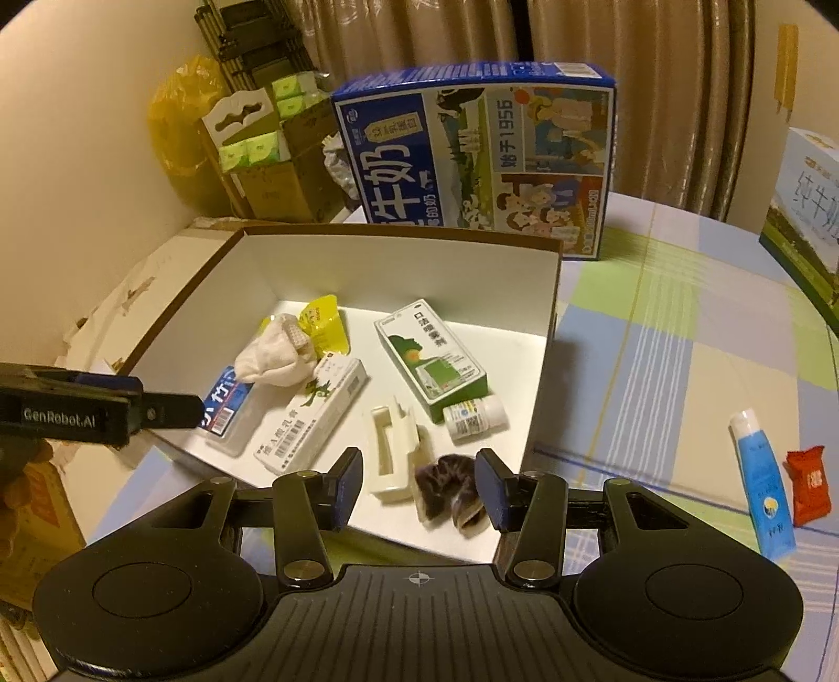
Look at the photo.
Question: the small white bottle at (470,417) how wide
[A] 1.6 cm [B] 2.8 cm [C] 0.9 cm
Answer: [B]

Question: Along whichever side is longest, how long is the small white bottle at (470,417)?
[A] 3.5 cm [B] 4.9 cm [C] 7.0 cm
Answer: [B]

Question: From this vantage point, how far off is the box at (482,145)?
[A] 35.0 cm [B] 10.1 cm [C] 5.5 cm [D] 18.8 cm
Answer: [A]

Question: What distance separates the small white bottle at (470,417) from the camera?
[A] 31.0 cm [B] 16.8 cm
Answer: [A]

